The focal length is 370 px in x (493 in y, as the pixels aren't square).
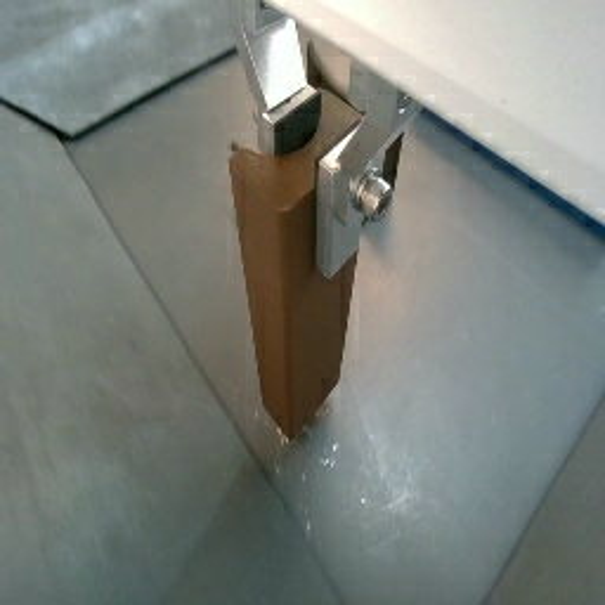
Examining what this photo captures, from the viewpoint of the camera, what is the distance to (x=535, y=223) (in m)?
0.343

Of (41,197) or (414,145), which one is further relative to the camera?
(414,145)

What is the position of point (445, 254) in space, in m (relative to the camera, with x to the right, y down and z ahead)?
(0.134, -0.033, 0.329)

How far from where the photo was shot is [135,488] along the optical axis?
7.19 inches

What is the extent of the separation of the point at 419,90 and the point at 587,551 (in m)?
0.220

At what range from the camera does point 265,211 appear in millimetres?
131

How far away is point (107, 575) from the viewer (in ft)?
0.493

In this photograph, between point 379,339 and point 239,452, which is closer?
point 239,452

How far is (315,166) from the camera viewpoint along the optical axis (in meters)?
0.130

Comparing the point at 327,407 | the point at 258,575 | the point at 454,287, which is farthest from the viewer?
the point at 454,287

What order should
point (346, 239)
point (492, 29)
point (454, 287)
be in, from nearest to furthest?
point (492, 29) < point (346, 239) < point (454, 287)

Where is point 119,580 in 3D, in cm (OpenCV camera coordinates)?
(-7.3, 8.7, 15.2)

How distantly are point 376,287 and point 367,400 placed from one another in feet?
0.263

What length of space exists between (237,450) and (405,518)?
112mm

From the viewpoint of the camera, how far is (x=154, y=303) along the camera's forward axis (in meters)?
0.298

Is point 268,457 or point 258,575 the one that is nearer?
point 258,575

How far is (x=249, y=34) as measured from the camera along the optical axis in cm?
12.1

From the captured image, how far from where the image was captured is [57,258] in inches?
10.53

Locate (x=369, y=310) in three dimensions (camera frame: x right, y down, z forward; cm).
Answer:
(6.1, 0.5, 30.5)

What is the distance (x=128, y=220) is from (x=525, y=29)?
0.362 metres

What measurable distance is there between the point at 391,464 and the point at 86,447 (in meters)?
0.184

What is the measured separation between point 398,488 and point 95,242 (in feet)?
0.917

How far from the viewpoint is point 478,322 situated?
11.66 inches
